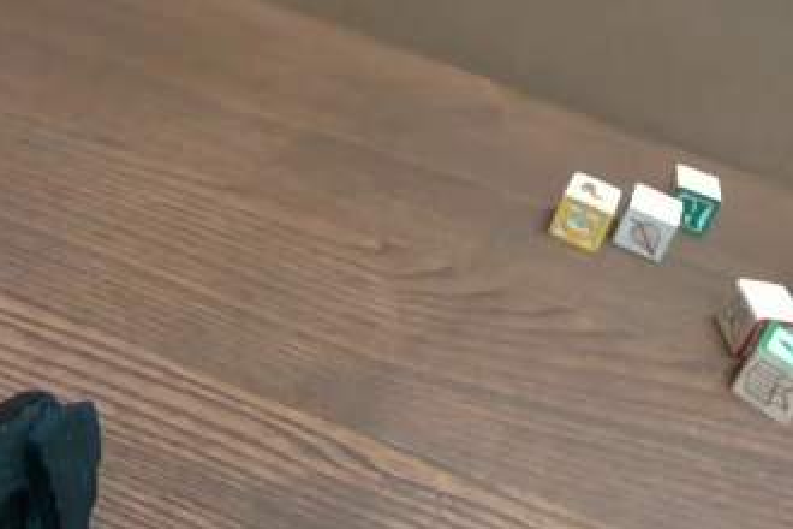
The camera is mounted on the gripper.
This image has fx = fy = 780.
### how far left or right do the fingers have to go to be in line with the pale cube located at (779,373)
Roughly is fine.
16cm right.

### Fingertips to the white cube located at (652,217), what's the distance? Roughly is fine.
About 38cm.

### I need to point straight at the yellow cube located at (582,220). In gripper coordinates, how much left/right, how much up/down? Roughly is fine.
7cm right, 16cm down.

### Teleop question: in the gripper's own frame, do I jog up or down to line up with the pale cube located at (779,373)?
Down.

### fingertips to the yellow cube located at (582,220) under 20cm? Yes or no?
No.

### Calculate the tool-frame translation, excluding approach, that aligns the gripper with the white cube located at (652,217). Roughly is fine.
12cm right, 16cm down.

